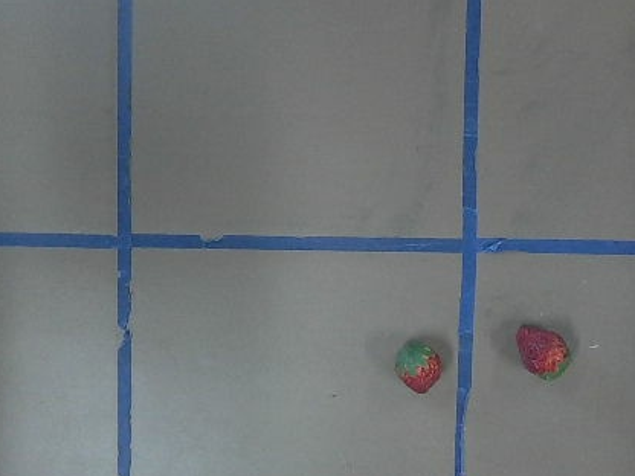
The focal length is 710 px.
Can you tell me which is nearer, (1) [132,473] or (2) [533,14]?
(2) [533,14]

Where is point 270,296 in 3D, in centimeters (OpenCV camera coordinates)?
(-3.3, 4.2, 50.3)

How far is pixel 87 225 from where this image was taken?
0.511 metres

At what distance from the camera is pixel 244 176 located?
499 mm

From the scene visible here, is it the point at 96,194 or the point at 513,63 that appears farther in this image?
the point at 96,194

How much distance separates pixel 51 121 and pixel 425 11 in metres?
0.270

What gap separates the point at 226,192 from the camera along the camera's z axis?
19.72 inches

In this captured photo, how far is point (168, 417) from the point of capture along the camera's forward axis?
0.515 metres

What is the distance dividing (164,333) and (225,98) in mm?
171

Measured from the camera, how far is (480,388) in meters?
0.494

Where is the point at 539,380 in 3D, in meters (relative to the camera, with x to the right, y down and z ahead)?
(0.156, 0.101, 0.490)

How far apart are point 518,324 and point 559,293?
1.40 inches

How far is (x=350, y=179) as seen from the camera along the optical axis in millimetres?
493

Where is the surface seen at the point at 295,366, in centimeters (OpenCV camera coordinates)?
(-1.6, 9.2, 50.5)

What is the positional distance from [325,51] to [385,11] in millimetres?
48

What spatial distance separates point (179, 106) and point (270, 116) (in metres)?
0.064

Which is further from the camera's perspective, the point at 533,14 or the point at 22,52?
the point at 22,52

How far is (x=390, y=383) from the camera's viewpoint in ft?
1.640

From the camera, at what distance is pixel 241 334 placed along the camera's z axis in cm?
50.7

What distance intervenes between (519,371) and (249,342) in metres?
0.192

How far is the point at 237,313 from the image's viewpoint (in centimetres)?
50.6
